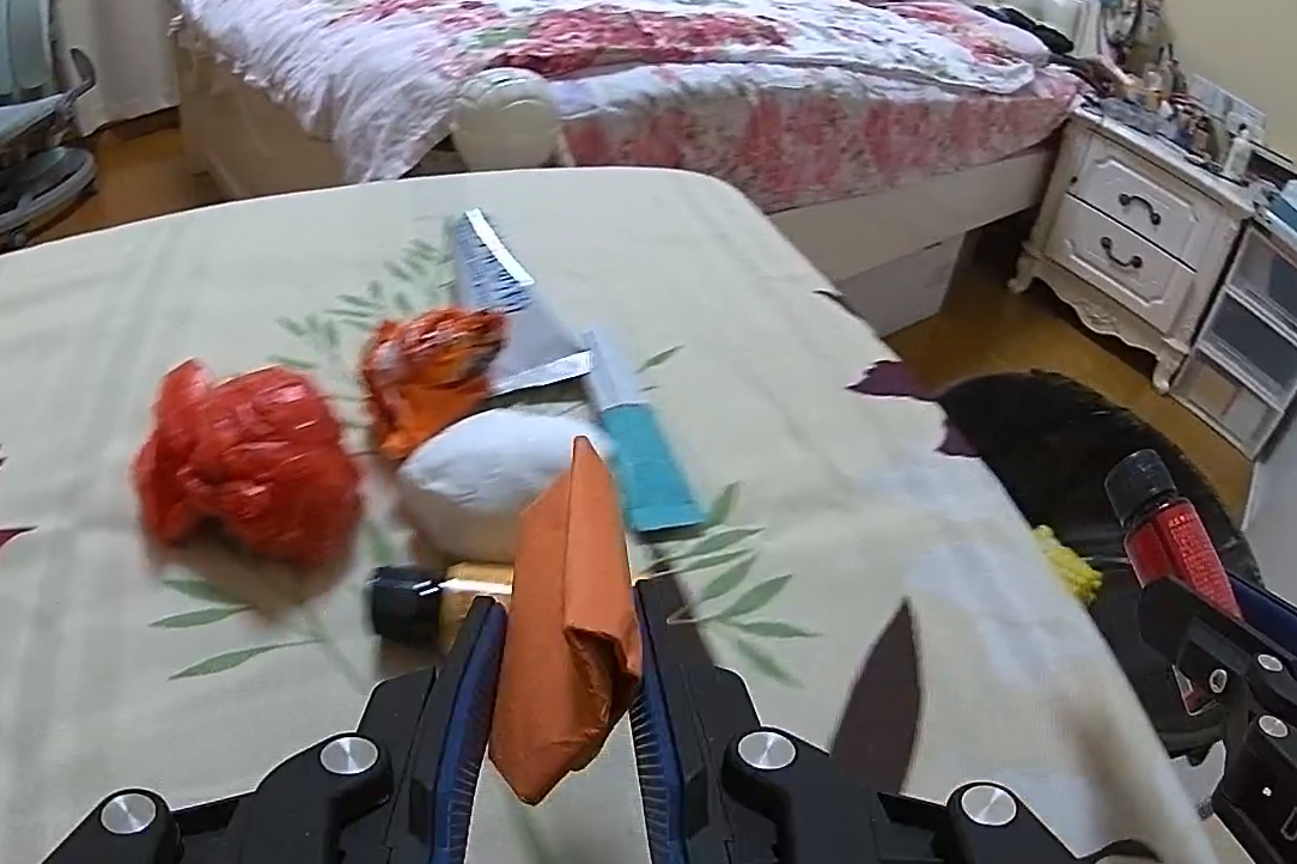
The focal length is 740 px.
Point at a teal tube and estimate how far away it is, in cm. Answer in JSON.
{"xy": [649, 454], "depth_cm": 23.6}
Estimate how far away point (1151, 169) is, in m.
1.236
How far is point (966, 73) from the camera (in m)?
1.092
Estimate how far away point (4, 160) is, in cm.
184.9
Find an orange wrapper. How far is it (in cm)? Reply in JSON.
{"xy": [425, 372], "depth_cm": 21.8}
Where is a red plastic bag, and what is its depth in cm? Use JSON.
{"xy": [247, 467], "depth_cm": 18.1}
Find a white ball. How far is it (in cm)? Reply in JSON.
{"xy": [499, 473], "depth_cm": 18.6}
